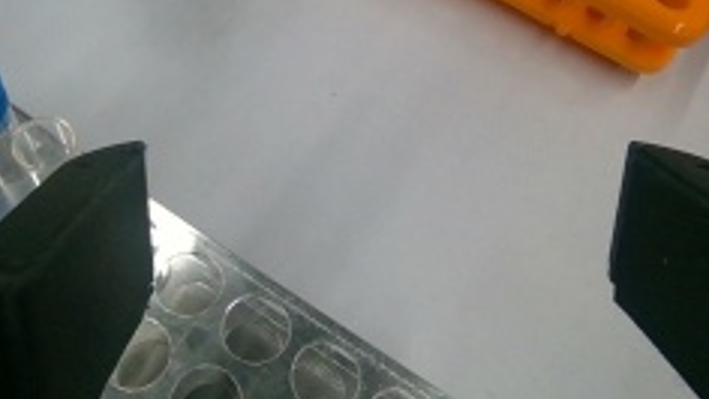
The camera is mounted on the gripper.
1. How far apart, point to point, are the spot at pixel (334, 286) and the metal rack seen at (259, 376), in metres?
0.092 metres
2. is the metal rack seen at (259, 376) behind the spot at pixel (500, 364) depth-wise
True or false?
False
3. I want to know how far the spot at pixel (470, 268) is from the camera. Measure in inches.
11.1 inches
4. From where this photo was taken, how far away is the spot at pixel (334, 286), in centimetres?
26.9 centimetres
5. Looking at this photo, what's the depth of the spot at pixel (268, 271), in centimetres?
26.8 centimetres
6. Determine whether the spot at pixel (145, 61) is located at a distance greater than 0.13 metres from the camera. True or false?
True
